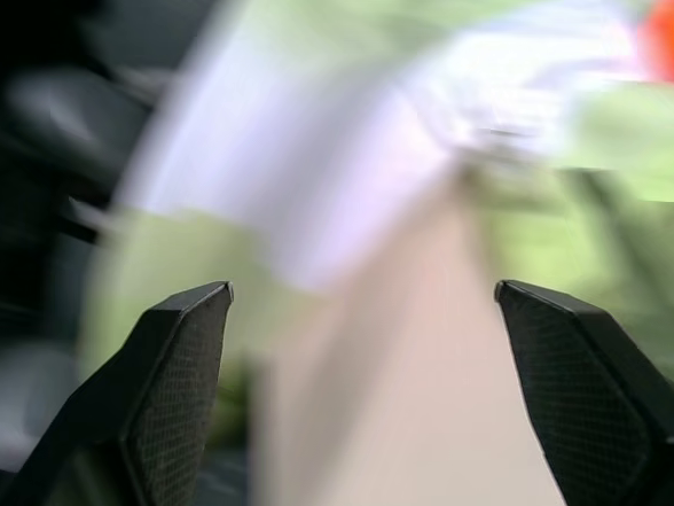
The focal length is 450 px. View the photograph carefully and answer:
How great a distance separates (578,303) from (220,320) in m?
0.069

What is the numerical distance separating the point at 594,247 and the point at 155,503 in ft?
0.677

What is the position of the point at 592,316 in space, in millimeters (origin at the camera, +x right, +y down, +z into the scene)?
(42, 10, 74)

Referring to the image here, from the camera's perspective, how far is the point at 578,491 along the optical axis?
0.070 meters

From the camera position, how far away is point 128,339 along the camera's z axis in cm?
6.9

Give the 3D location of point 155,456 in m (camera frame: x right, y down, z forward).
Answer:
(-0.025, 0.028, 0.062)

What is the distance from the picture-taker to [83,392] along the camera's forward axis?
0.060 meters

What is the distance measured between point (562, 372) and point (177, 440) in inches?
2.48

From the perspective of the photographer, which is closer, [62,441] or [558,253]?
[62,441]

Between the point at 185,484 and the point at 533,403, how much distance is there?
0.064m

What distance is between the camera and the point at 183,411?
71 mm

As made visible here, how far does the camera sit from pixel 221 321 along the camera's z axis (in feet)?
0.318

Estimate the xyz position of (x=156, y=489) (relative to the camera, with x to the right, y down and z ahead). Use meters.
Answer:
(-0.025, 0.033, 0.062)

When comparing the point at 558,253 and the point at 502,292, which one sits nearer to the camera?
the point at 502,292

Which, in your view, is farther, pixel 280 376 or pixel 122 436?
pixel 280 376

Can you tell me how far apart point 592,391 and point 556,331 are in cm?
1.3

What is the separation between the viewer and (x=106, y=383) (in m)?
0.061

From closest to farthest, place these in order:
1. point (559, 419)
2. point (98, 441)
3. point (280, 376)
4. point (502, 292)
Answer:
point (98, 441) < point (559, 419) < point (502, 292) < point (280, 376)

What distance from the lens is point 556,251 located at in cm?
20.3

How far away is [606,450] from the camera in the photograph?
0.063 meters

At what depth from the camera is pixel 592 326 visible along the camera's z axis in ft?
0.233

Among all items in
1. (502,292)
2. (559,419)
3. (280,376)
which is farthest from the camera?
(280,376)
